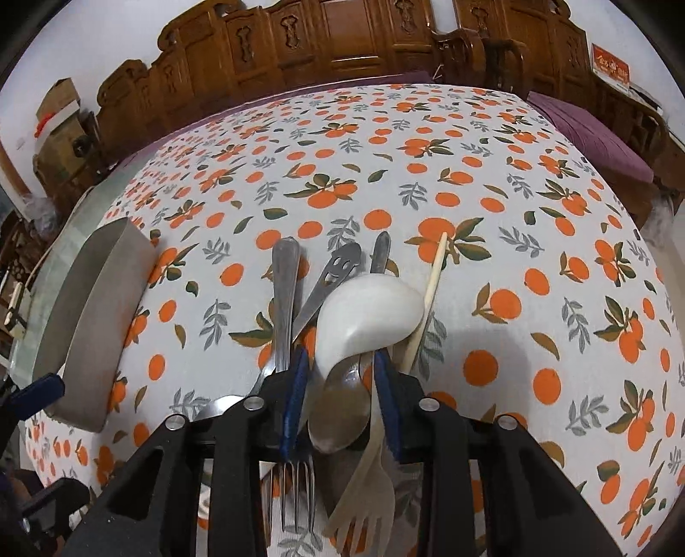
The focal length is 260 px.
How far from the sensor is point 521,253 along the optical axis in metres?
0.15

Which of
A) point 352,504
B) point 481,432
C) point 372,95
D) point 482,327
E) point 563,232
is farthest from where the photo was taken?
point 372,95

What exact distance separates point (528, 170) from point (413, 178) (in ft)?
0.44

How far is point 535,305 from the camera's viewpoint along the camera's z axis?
5.23 inches

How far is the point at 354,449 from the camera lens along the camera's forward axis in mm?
114

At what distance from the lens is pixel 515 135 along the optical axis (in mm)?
243

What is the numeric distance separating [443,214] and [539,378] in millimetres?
134

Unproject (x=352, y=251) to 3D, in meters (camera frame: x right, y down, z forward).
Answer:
(0.008, -0.025, 0.175)

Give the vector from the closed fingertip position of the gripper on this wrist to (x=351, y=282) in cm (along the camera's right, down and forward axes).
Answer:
(0.4, -4.0, 0.8)

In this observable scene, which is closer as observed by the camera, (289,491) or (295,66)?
(289,491)

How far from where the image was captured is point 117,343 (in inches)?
6.62

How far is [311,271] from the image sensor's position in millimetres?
177

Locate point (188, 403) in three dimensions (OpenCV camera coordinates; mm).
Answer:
(-99, 75, 140)

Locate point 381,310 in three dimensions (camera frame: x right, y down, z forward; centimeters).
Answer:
(1.9, 1.0, 12.4)

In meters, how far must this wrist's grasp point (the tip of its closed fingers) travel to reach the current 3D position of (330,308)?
0.03

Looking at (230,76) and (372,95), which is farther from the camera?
(230,76)

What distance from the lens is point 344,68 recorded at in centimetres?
80.3

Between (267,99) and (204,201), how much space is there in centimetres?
91.0

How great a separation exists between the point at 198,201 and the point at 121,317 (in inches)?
6.38

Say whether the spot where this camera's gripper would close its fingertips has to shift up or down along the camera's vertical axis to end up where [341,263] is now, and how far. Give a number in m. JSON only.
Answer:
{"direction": "up", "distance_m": 0.053}

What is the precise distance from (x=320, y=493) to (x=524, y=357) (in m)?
0.13

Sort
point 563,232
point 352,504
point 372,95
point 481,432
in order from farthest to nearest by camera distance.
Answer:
1. point 372,95
2. point 563,232
3. point 352,504
4. point 481,432

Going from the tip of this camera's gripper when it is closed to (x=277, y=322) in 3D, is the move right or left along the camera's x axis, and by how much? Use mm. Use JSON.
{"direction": "left", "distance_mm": 38}

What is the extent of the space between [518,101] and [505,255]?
438mm

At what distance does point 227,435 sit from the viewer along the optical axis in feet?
0.20

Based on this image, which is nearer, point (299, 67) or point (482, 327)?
point (482, 327)

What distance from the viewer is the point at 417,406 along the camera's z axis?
75 mm
